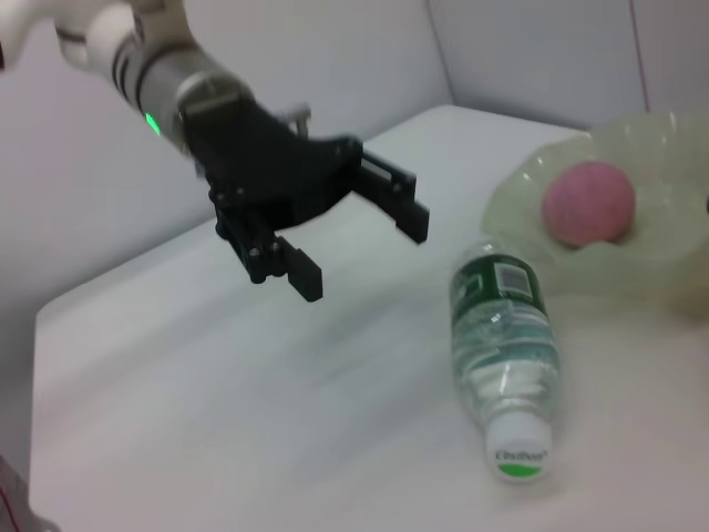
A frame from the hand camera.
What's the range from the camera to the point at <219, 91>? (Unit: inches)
15.4 inches
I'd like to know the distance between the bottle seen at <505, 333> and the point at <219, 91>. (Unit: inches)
8.4 inches
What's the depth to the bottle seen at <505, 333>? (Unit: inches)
14.7 inches
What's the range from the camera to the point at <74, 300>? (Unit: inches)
31.5 inches
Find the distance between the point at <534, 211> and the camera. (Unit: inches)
20.8 inches
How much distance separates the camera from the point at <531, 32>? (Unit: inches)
27.9 inches
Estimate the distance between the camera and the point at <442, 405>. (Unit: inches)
16.7 inches
